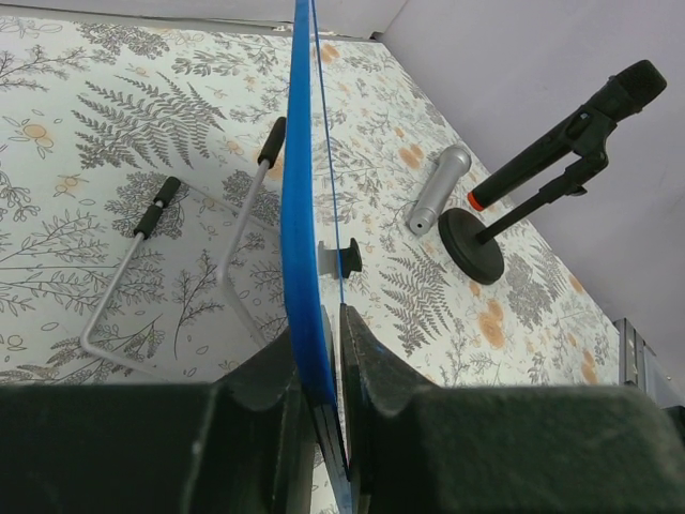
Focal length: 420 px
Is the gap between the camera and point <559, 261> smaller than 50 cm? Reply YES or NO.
NO
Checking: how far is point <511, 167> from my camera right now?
53.4 cm
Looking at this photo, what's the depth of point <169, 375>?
24.8 cm
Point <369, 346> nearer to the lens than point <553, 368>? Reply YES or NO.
YES
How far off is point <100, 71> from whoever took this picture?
34.0 cm
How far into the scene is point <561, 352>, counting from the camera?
57.7 cm
